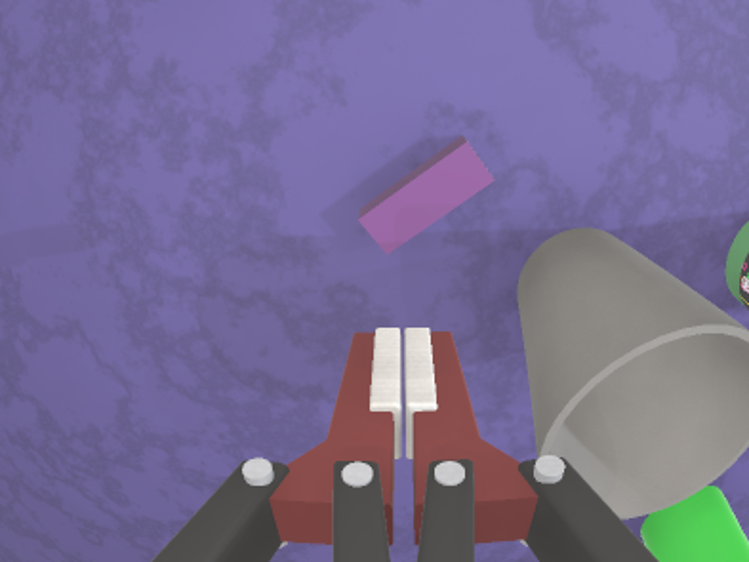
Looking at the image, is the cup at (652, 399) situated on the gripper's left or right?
Right!
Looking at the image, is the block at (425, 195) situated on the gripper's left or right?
Right!
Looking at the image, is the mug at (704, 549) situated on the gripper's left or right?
Right!
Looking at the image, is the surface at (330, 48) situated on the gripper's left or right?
Left!
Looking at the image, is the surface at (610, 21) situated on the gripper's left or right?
Right!
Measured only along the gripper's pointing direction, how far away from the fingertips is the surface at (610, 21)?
The surface at (610, 21) is 118 millimetres ahead.
